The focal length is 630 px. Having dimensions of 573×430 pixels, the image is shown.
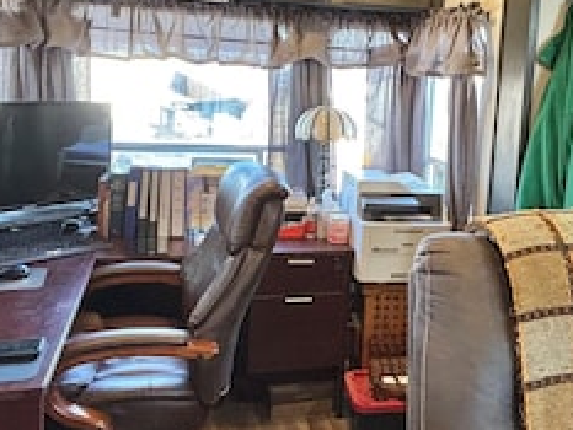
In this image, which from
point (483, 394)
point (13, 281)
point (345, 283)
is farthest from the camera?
point (345, 283)

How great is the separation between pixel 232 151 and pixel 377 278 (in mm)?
1042

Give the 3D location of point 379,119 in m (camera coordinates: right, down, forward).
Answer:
(0.50, -0.51, 3.23)

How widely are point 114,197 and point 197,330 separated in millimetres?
1066

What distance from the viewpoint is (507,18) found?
2387 mm

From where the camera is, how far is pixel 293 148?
322 centimetres

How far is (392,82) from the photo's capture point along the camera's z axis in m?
3.18

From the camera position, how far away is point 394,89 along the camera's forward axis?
3.18 meters

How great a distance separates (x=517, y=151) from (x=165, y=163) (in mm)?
1524

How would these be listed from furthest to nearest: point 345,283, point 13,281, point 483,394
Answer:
point 345,283 → point 13,281 → point 483,394

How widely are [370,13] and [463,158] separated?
2.97ft

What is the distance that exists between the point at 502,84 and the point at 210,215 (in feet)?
4.48

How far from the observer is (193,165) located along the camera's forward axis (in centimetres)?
290

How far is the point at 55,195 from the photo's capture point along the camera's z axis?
2.69 meters

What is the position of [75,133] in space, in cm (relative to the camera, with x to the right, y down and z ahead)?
(-83, -34, 268)

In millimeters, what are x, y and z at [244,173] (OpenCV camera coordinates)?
(-131, -156, 2249)

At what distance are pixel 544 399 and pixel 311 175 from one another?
2026 millimetres

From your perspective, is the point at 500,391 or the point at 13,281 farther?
the point at 13,281

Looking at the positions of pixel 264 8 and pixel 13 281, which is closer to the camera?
pixel 13 281

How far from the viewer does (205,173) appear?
2859 millimetres

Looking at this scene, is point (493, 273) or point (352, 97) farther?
point (352, 97)

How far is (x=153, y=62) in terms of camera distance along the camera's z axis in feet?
10.2

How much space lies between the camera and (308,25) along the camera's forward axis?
3054 millimetres
